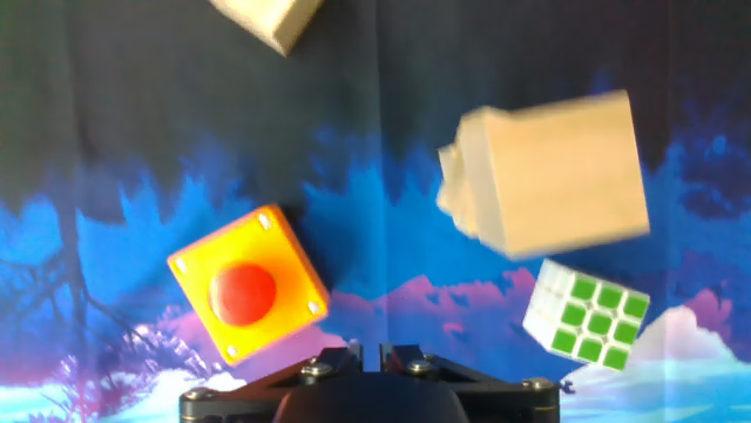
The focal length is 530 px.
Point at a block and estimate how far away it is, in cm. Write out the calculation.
Position in the image: (243, 272)
Edge pixels: (221, 229), (279, 339)
Size in pixels = sqrt((279 - 221)^2 + (339 - 229)^2) = 124 px
Real size ≈ 7.9 cm
Distance from the camera = focal length * real size / size in pixels = 530 * 7.9 / 124 = 33.8 cm
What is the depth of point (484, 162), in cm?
23.5
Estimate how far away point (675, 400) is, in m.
0.413
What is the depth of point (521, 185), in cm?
22.1
